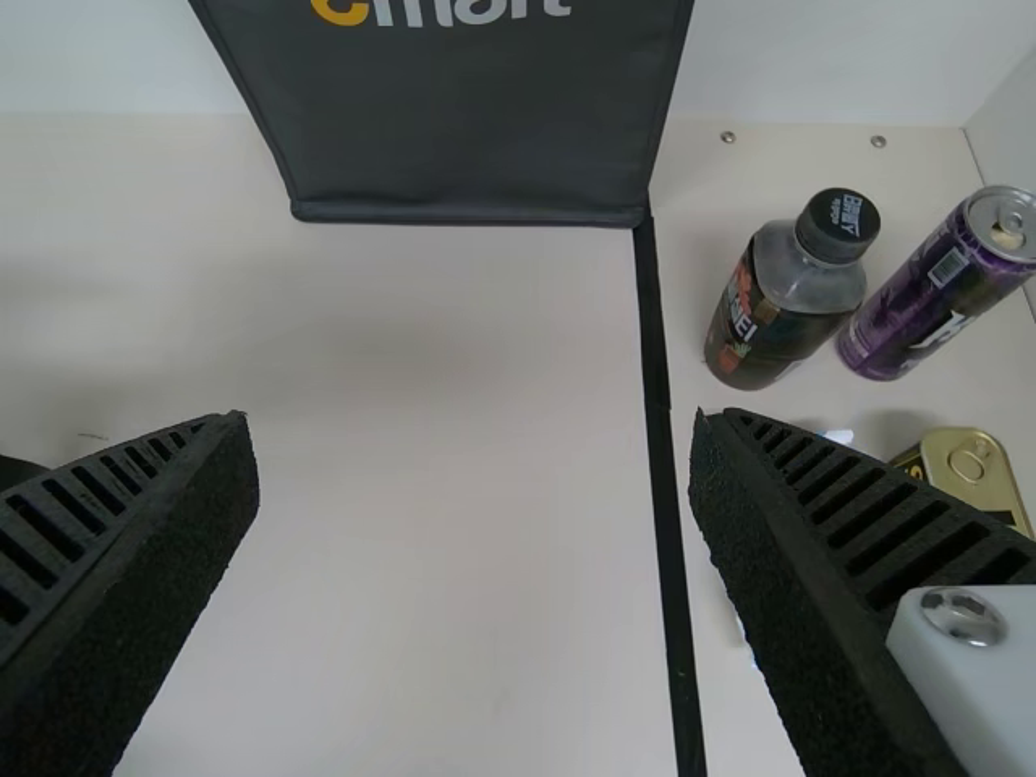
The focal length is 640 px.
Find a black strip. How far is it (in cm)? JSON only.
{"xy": [649, 295], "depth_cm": 52.0}
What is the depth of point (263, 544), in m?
0.43
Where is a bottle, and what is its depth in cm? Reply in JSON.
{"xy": [797, 284], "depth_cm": 37.1}
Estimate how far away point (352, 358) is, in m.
0.49
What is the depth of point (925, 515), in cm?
7.9
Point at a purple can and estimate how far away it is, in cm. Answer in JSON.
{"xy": [980, 254], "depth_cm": 36.4}
